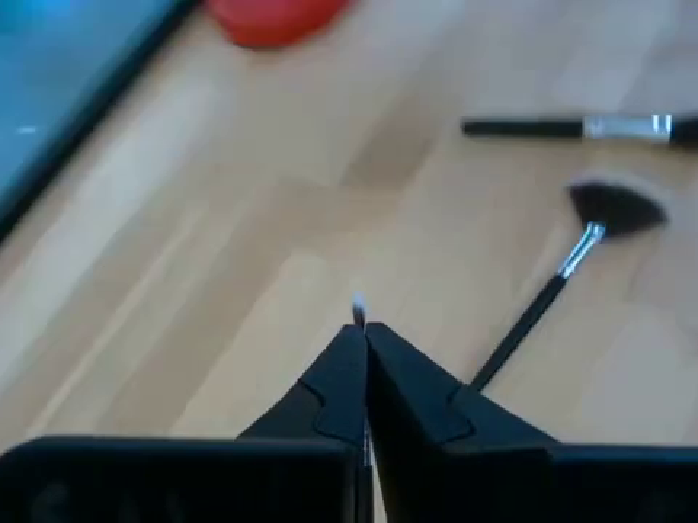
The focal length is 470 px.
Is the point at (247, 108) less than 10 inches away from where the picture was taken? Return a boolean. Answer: False
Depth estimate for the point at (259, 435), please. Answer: Its depth is about 2.3 inches.
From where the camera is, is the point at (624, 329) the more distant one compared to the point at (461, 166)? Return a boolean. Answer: False
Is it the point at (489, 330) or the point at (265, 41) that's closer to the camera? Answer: The point at (489, 330) is closer to the camera.
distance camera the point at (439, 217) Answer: Depth: 12.3 inches.
